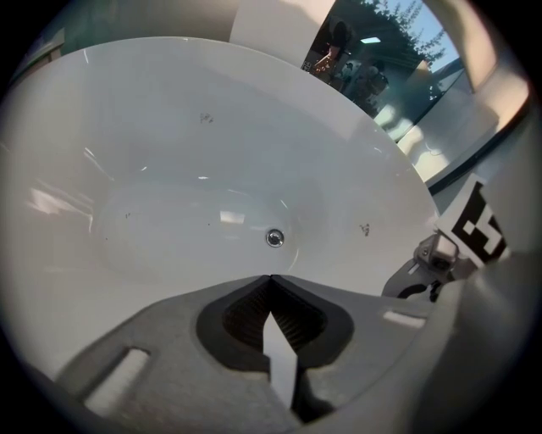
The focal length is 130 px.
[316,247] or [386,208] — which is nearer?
[386,208]

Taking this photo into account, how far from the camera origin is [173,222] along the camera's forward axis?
0.36m

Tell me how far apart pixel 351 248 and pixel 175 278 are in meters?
0.54

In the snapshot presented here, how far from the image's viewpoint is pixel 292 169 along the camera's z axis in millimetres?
402

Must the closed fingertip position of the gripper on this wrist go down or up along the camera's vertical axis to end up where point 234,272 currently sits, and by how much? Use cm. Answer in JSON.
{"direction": "down", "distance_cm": 13.5}

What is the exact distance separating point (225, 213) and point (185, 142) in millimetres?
273

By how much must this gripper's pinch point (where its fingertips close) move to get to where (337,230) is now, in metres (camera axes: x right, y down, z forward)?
(0.200, -0.006, 0.260)

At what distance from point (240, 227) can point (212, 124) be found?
1.110 ft

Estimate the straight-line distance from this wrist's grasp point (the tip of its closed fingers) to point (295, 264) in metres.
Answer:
0.37

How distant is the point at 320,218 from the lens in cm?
41.3

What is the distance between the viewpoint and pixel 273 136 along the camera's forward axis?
0.34m

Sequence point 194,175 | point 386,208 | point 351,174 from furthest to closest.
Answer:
point 194,175
point 351,174
point 386,208

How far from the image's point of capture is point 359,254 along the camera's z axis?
0.31 meters

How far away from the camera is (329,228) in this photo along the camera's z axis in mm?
391

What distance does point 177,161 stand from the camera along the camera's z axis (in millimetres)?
366

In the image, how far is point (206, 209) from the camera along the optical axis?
0.41m

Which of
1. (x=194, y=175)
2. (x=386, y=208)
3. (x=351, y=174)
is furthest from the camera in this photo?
(x=194, y=175)

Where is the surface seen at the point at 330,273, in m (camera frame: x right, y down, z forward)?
(0.188, 0.185, 0.360)

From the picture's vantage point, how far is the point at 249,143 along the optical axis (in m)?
0.35

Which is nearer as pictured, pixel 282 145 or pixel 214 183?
pixel 282 145

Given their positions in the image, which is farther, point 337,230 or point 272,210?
point 272,210

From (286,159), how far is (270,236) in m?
0.27

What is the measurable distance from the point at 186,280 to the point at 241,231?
0.24 m

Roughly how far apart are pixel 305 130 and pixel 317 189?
0.19 m

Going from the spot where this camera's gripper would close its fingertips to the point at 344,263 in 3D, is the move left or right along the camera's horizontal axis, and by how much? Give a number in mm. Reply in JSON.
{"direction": "right", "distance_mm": 212}

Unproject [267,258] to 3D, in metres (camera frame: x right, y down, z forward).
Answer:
(-0.013, 0.151, 0.430)

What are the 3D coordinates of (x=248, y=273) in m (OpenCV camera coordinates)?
(-0.074, 0.195, 0.399)
